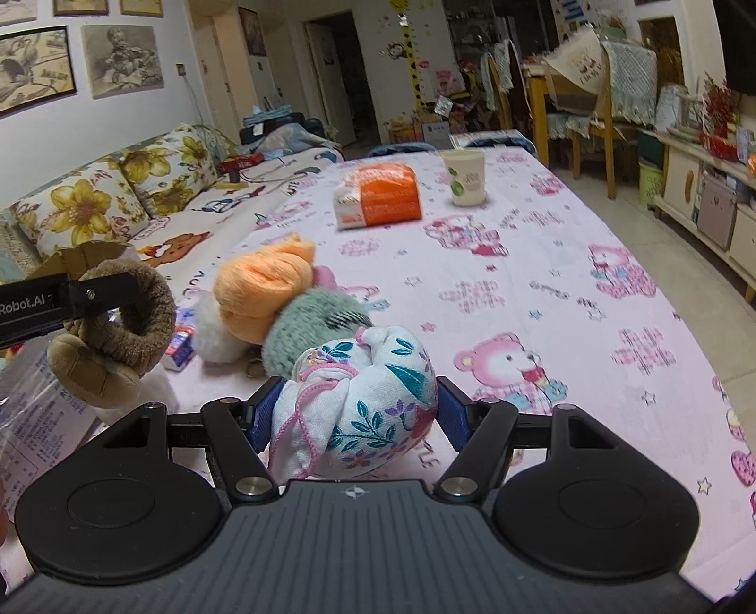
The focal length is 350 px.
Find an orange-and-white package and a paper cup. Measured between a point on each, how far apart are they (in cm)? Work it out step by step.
Orange-and-white package: pixel (378, 196), depth ~ 43.1 cm
Paper cup: pixel (466, 177), depth ~ 43.4 cm
Offset across the image ~ 12.3 cm
Depth offset = 43.4 - 43.1 = 0.3 cm
Total distance = sqrt(offset across the image**2 + depth offset**2) = sqrt(12.3**2 + 0.3**2) = 12.3 cm
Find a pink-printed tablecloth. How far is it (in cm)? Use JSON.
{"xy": [543, 293], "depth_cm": 26.4}
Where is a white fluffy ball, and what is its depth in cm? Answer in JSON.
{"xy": [212, 330], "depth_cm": 24.6}
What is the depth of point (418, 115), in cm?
335.2
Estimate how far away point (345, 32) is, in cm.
337.9
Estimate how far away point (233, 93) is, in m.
2.34
